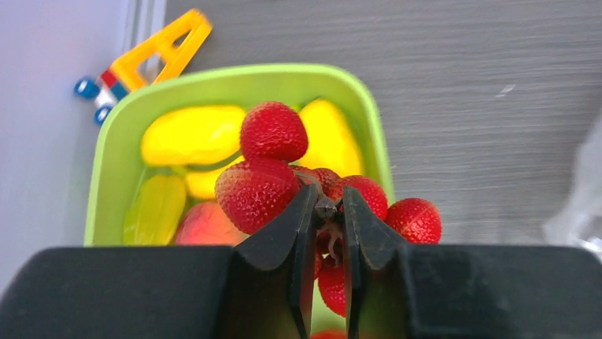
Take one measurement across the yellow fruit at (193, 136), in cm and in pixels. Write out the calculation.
True size ≈ 6.0 cm
Opposite edges: (192, 107), (194, 163)
Apparent size = sqrt((194 - 192)^2 + (163 - 107)^2) = 56 px
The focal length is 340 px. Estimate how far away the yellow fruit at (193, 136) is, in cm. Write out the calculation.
Depth = focal length * true size / apparent size = 340 * 6.0 / 56 = 36.4 cm
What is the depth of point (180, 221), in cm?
33.9
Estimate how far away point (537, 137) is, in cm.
38.3
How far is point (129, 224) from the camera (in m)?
0.335
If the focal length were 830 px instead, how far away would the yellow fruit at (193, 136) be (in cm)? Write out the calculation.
Depth = focal length * true size / apparent size = 830 * 6.0 / 56 = 88.9 cm
